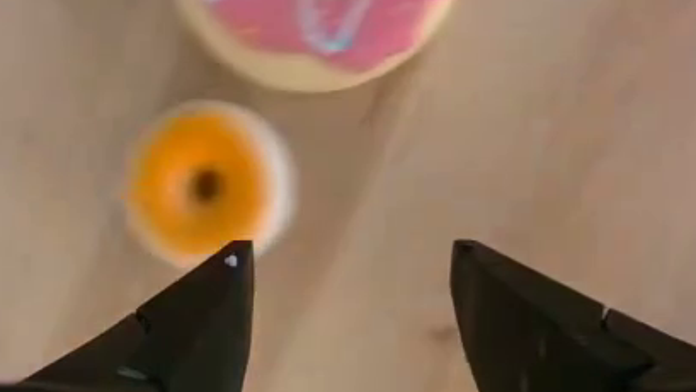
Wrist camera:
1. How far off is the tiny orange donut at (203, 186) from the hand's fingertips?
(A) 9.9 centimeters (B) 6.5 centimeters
B
